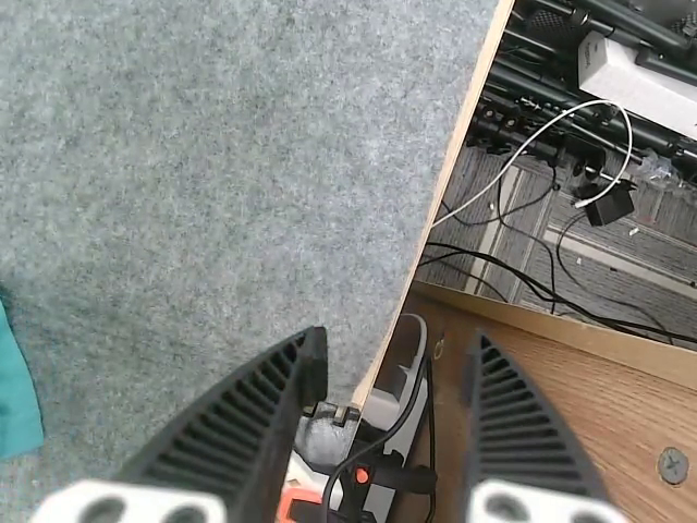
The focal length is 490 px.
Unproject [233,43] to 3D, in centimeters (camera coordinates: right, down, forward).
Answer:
(-6.2, -10.8, 24.4)

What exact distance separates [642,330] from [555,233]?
0.295m

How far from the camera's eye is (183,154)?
0.783 feet

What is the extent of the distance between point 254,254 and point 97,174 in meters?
0.082

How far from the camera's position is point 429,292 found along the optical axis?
64.8cm

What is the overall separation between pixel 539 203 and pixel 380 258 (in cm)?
86.8

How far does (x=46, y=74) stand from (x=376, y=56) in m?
0.159

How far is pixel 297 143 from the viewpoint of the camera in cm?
24.7

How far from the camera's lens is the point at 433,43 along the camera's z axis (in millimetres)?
258

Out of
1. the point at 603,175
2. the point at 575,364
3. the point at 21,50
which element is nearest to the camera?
the point at 21,50

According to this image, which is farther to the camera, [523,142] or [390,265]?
[523,142]

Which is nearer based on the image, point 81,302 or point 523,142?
point 81,302

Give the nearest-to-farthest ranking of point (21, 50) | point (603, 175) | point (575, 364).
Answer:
point (21, 50)
point (575, 364)
point (603, 175)

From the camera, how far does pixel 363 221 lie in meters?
0.243

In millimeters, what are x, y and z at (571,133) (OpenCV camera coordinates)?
(401, -243, 933)

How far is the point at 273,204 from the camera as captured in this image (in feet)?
0.789

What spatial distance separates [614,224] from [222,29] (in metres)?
1.000

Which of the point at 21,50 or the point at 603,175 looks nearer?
the point at 21,50

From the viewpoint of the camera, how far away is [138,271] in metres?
0.234

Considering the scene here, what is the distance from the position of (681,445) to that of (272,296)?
19.6 centimetres

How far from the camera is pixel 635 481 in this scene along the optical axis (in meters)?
0.234

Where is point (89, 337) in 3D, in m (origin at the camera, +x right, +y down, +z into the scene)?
(-0.131, 0.037, 0.240)

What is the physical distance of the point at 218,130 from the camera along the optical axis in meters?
0.242
